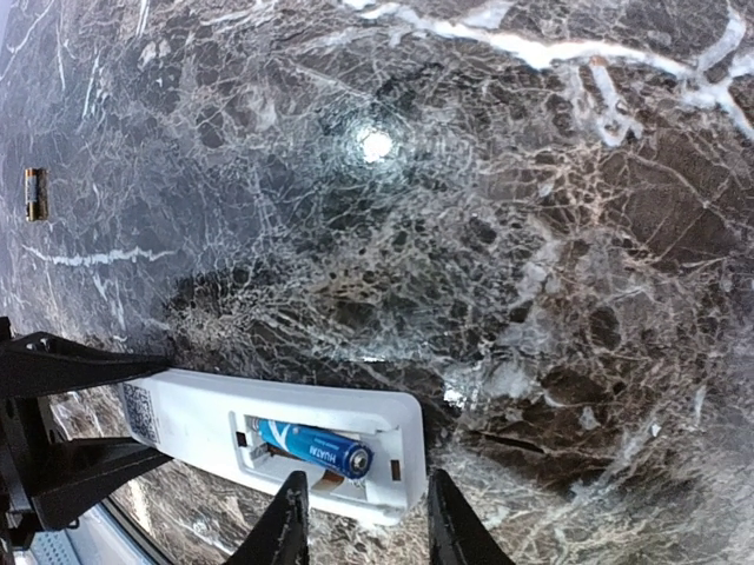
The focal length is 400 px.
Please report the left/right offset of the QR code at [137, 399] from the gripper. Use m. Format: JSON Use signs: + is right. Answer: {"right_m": -0.103}
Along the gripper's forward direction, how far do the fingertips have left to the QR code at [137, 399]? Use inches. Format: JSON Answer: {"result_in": 2.2}
